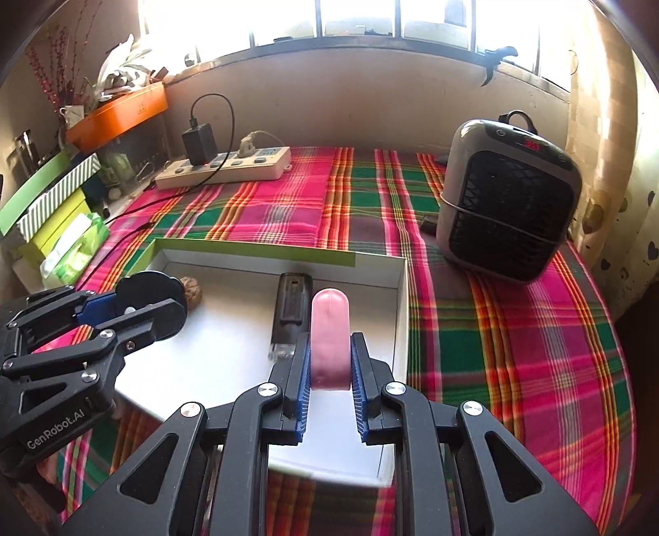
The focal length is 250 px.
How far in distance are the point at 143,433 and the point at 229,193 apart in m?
0.307

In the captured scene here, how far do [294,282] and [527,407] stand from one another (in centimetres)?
20.1

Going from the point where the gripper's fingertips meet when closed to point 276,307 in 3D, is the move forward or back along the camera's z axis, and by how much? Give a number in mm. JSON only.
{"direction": "forward", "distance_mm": 41}

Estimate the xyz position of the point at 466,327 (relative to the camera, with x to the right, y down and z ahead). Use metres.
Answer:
(0.107, 0.039, 0.172)

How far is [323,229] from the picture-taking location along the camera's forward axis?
0.257 metres

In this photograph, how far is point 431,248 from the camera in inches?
8.93

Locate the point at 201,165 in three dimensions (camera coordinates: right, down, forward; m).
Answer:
(-0.213, -0.187, 0.359)

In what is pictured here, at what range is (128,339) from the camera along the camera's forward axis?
0.283 ft

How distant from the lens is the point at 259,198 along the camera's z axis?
30.8 centimetres

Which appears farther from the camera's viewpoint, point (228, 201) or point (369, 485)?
point (228, 201)

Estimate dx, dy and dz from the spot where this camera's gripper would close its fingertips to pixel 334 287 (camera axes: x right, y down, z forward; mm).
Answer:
(4, -28, 72)

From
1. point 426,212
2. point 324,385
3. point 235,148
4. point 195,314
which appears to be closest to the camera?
point 324,385

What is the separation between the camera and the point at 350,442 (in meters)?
0.127

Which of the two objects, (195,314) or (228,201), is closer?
(195,314)

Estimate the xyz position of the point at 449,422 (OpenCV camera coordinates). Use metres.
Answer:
(0.039, 0.046, 0.064)

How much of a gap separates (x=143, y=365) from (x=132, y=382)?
1.9 cm

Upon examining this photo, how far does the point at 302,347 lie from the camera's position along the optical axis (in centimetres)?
10.4

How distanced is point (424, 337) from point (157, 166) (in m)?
0.624

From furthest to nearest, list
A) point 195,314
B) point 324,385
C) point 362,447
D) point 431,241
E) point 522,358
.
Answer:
point 431,241 → point 195,314 → point 522,358 → point 362,447 → point 324,385

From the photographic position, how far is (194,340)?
0.175m

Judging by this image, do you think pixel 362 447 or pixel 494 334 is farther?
pixel 494 334

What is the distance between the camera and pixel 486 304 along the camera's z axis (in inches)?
7.16

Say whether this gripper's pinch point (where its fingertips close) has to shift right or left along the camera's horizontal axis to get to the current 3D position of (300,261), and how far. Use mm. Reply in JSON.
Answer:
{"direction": "left", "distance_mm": 22}

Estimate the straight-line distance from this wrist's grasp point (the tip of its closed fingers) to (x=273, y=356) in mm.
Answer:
46

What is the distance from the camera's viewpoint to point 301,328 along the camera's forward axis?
16.0 centimetres

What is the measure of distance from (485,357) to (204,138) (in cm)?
46.1

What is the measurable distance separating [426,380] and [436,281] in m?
0.089
